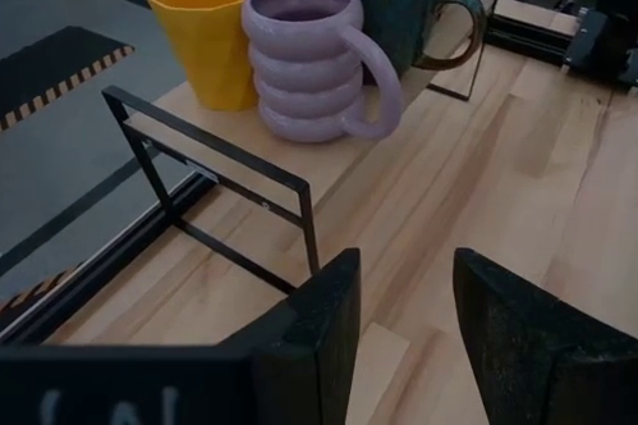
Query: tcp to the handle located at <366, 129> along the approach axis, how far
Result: 21.7 cm
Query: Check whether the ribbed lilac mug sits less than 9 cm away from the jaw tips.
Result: No
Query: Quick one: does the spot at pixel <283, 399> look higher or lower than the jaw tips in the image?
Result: Lower
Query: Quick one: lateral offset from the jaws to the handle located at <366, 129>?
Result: 1.8 cm left
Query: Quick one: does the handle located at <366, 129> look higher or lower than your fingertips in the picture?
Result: Higher
